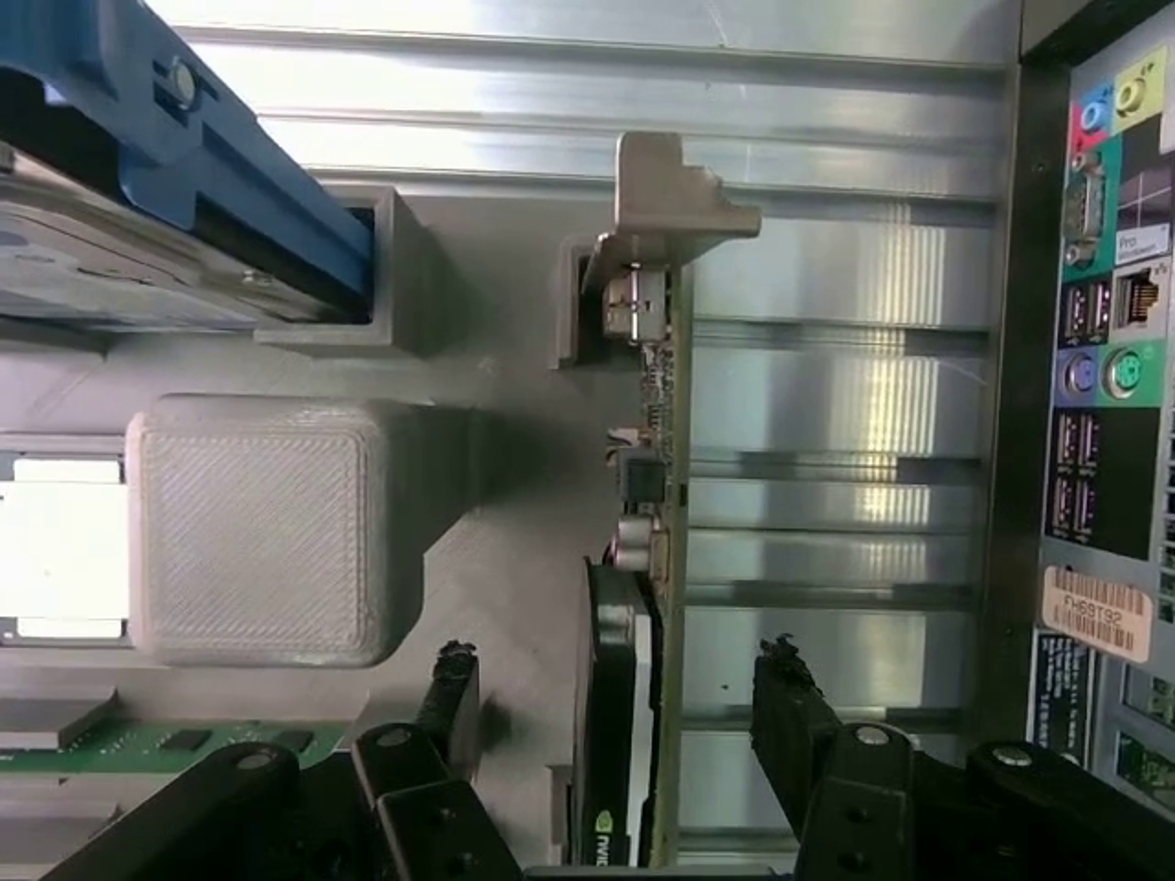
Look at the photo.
1. width of the pale orange sticker? In cm, please.
1.7 cm
2. Which sits in front relative to the camera, the pale orange sticker or the gpu?
The gpu is the nearer one.
